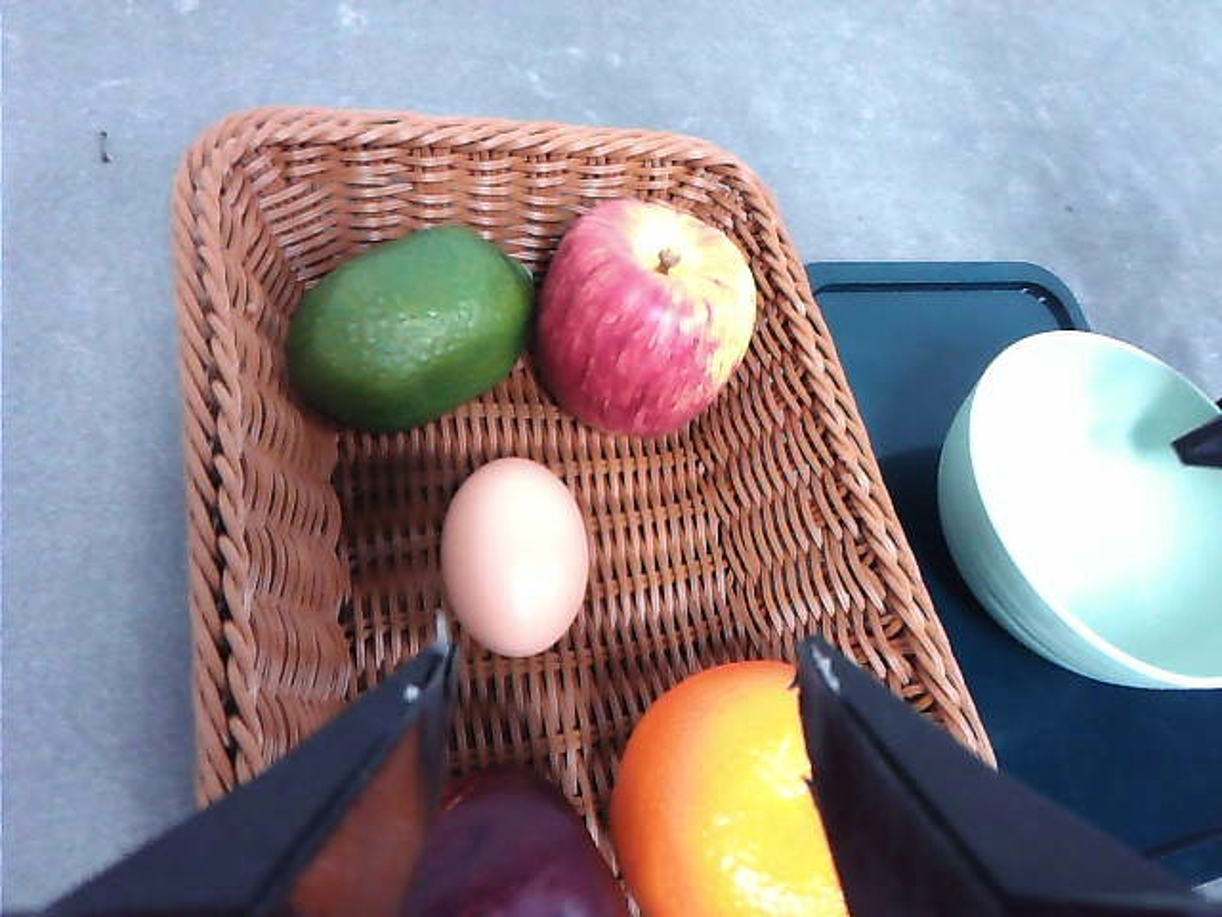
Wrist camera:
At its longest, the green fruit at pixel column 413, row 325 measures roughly 80 millimeters.
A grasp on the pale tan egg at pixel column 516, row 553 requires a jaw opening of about 42 millimeters.
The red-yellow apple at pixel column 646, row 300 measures 67 millimeters across.
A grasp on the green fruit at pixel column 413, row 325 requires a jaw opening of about 52 millimeters.
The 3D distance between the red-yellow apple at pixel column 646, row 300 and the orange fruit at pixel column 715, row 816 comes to 143 millimeters.
